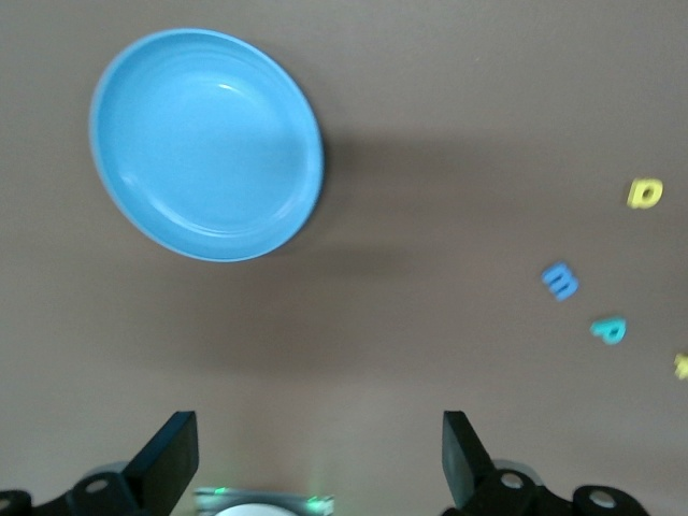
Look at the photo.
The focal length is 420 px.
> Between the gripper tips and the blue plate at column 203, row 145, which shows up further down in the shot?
the gripper tips
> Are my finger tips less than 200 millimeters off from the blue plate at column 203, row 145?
no
